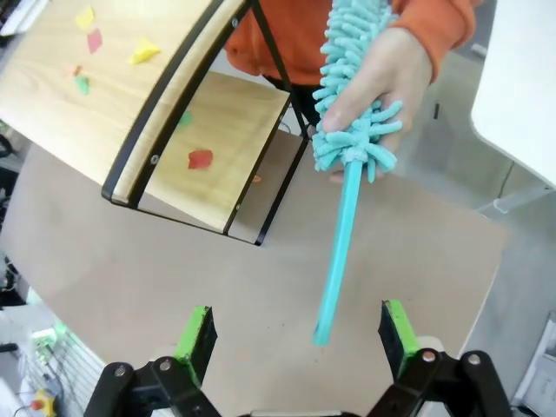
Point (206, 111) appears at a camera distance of 41.1 cm.
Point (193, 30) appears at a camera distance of 20.9 cm.
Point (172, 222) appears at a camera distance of 57.5 cm.
